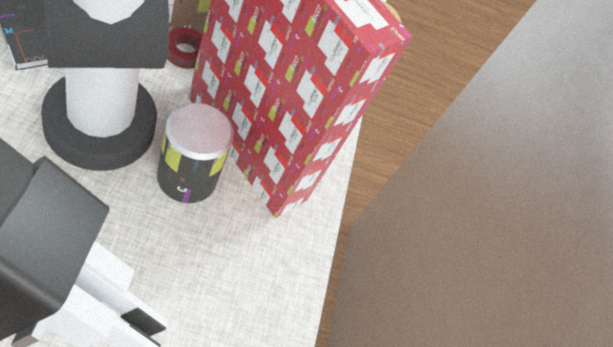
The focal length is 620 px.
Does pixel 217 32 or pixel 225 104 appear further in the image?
pixel 225 104

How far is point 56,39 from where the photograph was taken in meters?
0.548

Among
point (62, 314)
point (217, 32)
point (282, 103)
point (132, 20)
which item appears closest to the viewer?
point (62, 314)

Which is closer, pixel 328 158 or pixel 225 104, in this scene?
pixel 328 158

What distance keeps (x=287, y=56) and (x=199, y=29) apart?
31.1 cm

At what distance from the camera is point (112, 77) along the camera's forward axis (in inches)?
24.55

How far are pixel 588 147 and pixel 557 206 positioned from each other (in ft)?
0.285

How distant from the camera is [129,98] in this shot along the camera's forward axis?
678mm

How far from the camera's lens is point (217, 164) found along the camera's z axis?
2.216ft

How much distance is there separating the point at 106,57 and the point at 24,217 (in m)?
0.318

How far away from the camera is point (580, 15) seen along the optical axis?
0.953m

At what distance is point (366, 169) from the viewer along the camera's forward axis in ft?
6.721

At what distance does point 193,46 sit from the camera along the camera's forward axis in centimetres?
86.3

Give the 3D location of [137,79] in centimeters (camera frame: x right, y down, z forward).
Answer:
(-18.6, -10.3, 67.2)

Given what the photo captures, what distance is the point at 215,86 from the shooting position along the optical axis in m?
0.745

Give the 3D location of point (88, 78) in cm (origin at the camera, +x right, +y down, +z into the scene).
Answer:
(-22.1, -9.6, 62.0)

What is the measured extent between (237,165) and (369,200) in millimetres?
1242
